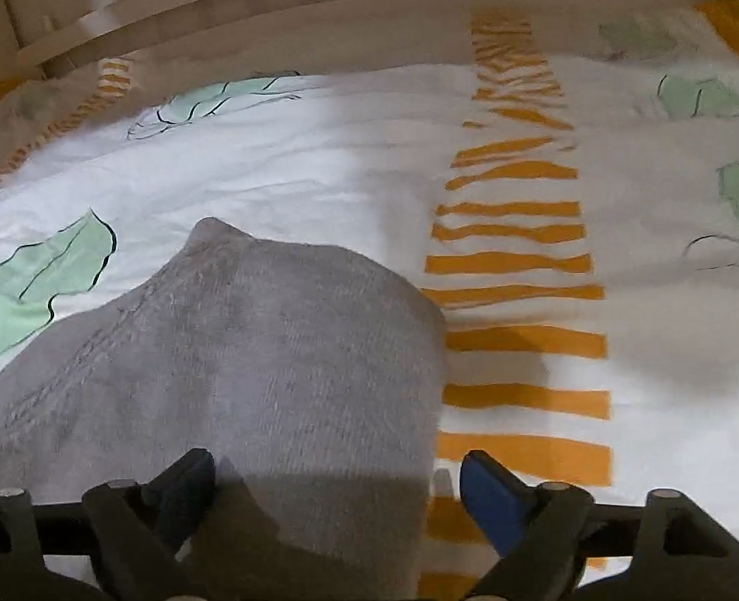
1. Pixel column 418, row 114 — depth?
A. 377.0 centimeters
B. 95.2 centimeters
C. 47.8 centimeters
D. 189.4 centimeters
C.
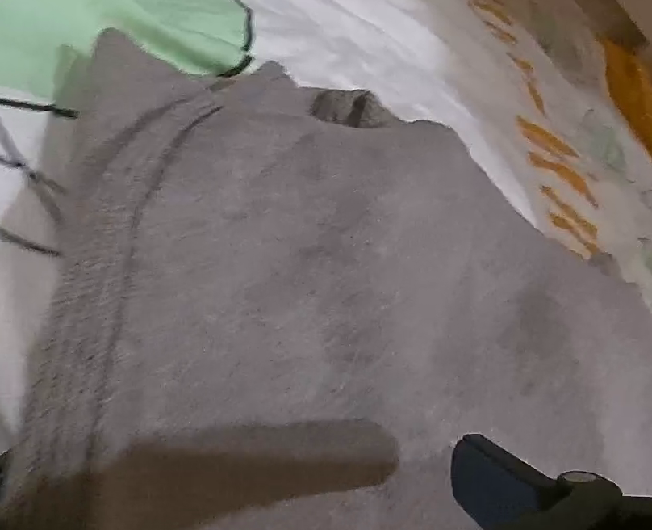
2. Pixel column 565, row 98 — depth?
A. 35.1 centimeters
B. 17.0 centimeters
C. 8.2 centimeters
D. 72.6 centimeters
D.
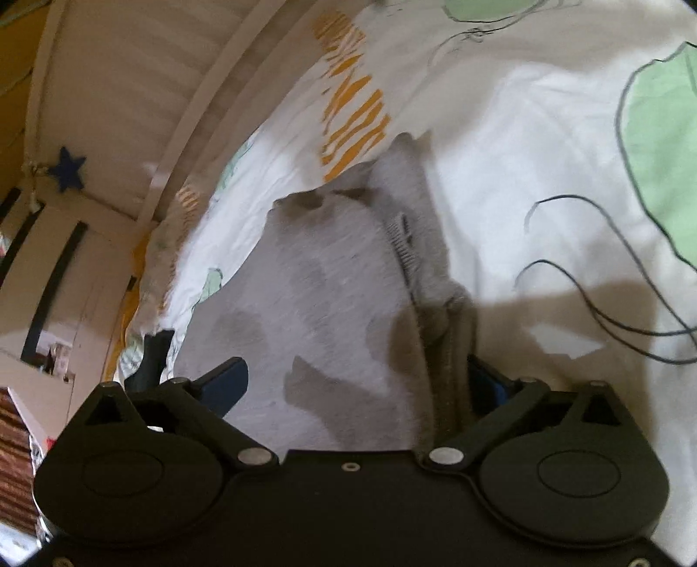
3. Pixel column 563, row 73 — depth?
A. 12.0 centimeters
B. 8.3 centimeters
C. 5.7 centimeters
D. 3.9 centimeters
A.
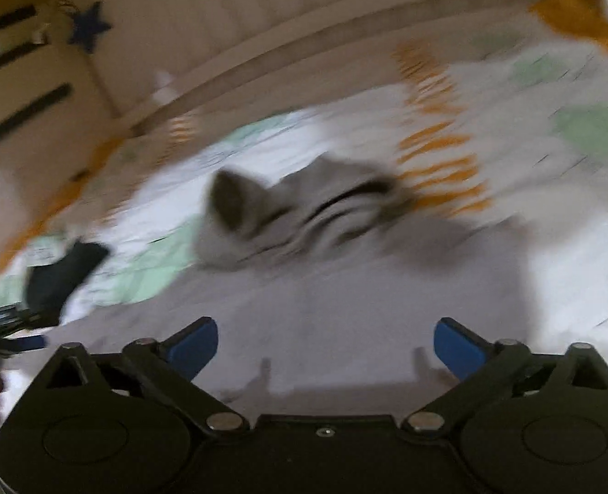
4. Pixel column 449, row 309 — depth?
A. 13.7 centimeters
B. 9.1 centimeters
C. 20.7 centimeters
C.
